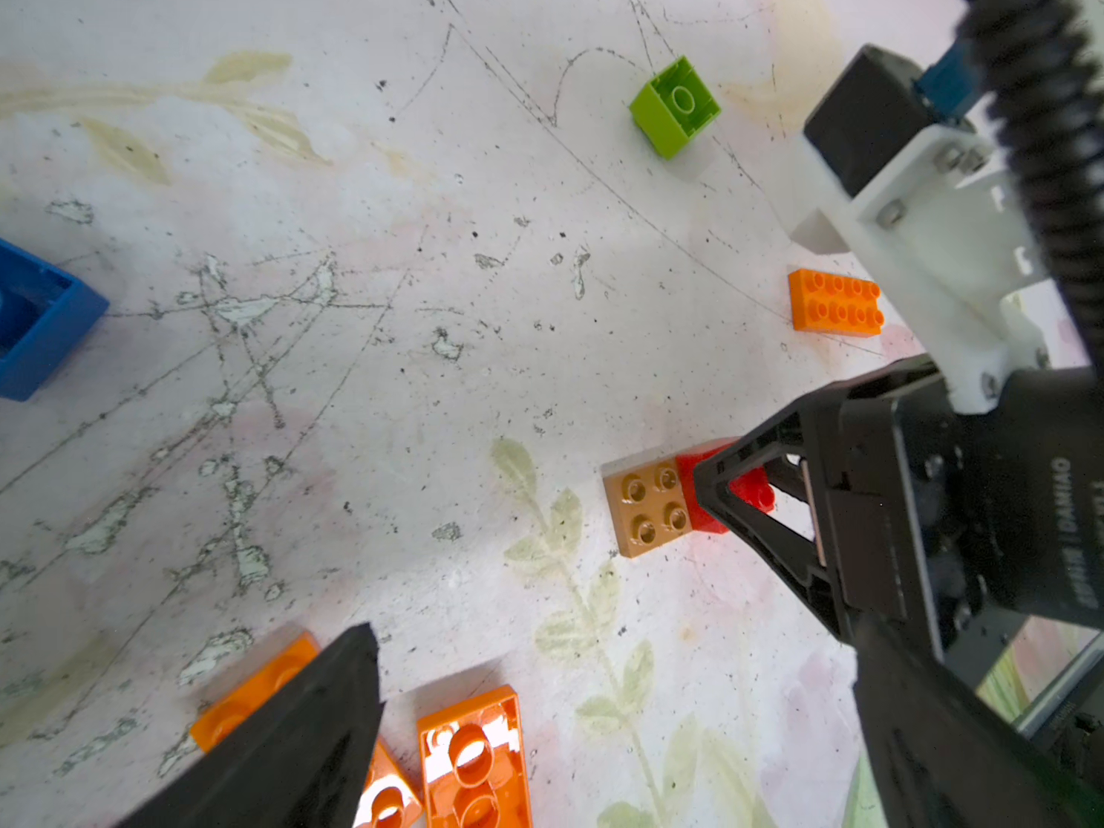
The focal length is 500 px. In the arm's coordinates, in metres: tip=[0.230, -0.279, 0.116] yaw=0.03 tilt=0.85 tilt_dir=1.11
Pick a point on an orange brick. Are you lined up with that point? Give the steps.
Orange brick: pixel (835, 303)
Where the gripper would land if it went straight down: (487, 584)
Error right in the picture: about 0.186 m
Error up in the picture: about 0.130 m
Picture right, in the arm's axes = (cos(yaw), sin(yaw)) = (cos(0.03), sin(0.03)) = (1.000, 0.030)
Picture up, in the arm's axes = (-sin(yaw), cos(yaw)) = (-0.030, 1.000)
Move = error right * picture right + error up * picture up = 0.186 * (1.000, 0.030) + 0.130 * (-0.030, 1.000) = (0.182, 0.136) m
New position = tip + move = (0.230, -0.279) + (0.182, 0.136) = (0.412, -0.143) m
Length of the move = sqrt(0.182^2 + 0.136^2) = 0.227 m
Lined up (within 0.02 m)? 0.227 >= 0.02, so no
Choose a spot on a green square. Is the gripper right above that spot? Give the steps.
Green square: pixel (672, 108)
Where the gripper would land if it went straight down: (487, 584)
Error right in the picture: about 0.070 m
Error up in the picture: about 0.200 m
Picture right, in the arm's axes = (cos(yaw), sin(yaw)) = (cos(0.03), sin(0.03)) = (1.000, 0.030)
Picture up, in the arm's axes = (-sin(yaw), cos(yaw)) = (-0.030, 1.000)
Move = error right * picture right + error up * picture up = 0.070 * (1.000, 0.030) + 0.200 * (-0.030, 1.000) = (0.064, 0.202) m
New position = tip + move = (0.230, -0.279) + (0.064, 0.202) = (0.294, -0.077) m
Length of the move = sqrt(0.064^2 + 0.202^2) = 0.212 m
Lined up (within 0.02 m)? 0.212 >= 0.02, so no
